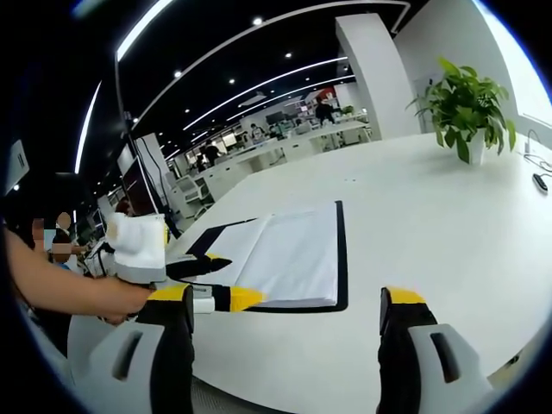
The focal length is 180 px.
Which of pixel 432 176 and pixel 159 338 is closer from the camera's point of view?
pixel 159 338

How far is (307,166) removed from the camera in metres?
0.94

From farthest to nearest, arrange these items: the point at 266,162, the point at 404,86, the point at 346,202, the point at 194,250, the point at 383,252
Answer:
the point at 266,162
the point at 404,86
the point at 194,250
the point at 346,202
the point at 383,252

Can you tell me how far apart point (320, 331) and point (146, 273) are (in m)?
0.22

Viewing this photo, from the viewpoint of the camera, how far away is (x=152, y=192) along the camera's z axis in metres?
0.56

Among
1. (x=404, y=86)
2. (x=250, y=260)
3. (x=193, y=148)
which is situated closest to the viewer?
(x=250, y=260)

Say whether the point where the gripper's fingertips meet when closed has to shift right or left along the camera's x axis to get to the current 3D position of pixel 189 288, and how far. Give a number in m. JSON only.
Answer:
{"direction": "left", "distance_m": 0.082}

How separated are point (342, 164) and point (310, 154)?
175.1 cm

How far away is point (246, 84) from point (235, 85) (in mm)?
361

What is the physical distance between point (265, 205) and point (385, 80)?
2.72m

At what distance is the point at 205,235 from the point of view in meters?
0.61

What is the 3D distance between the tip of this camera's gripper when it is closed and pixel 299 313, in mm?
137

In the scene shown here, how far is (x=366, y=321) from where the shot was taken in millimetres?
181

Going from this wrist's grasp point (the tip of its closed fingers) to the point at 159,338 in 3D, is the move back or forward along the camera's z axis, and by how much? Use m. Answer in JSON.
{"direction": "back", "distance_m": 0.060}

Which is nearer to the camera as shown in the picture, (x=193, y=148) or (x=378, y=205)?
(x=378, y=205)

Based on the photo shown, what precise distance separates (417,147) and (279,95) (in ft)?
20.15

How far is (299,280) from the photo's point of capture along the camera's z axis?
0.884 feet

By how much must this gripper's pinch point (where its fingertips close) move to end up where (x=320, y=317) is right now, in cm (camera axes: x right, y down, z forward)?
(4.6, 8.3, 8.7)

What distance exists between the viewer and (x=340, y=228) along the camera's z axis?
0.37 metres

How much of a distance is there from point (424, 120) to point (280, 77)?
3931 mm

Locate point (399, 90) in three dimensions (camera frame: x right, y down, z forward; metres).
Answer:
(1.735, -1.788, 1.856)

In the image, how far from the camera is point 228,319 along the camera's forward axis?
0.26 meters

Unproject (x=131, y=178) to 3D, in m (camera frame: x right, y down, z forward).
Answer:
(-0.643, -0.138, 0.562)

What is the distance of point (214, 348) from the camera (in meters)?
0.21

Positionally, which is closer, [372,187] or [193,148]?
[372,187]

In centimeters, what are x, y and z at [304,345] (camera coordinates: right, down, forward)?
(2.7, 17.0, 18.3)

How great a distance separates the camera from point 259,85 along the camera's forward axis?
4391 mm
